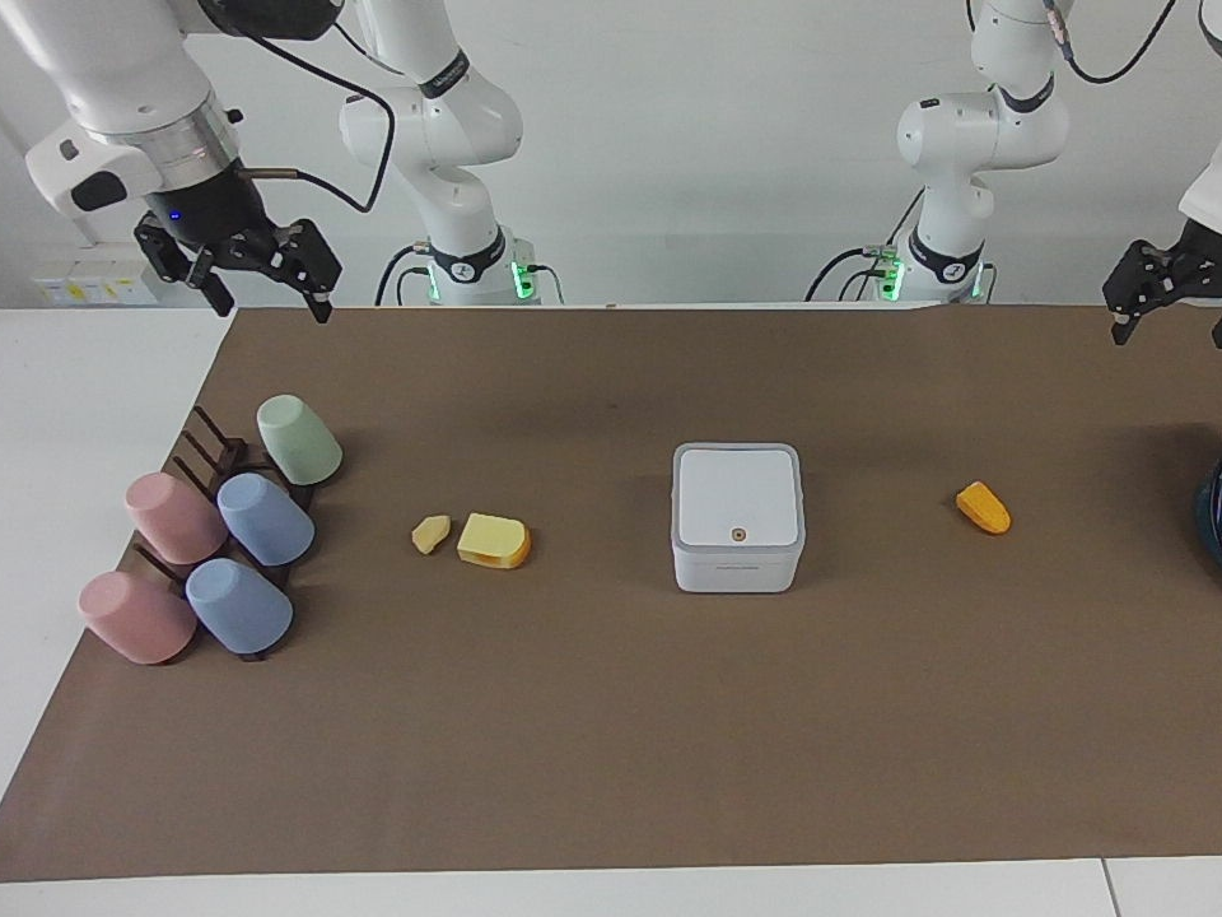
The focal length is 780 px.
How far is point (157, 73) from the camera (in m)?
0.51
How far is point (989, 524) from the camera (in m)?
1.00
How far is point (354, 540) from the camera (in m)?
0.98
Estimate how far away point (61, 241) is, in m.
1.81
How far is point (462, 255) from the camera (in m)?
1.27
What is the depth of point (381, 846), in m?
0.78
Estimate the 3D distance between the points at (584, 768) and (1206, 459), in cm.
92.2
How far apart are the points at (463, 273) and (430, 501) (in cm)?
44.8
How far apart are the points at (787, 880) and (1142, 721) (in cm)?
43.7
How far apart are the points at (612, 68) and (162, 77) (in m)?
1.18
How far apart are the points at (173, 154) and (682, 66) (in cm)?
121.6
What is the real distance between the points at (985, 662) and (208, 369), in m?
1.14
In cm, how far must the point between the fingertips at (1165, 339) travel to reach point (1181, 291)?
8.2
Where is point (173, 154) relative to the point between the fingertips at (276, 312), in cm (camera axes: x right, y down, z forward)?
3.2, -7.5, -18.2
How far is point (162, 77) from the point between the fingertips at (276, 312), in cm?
24.3
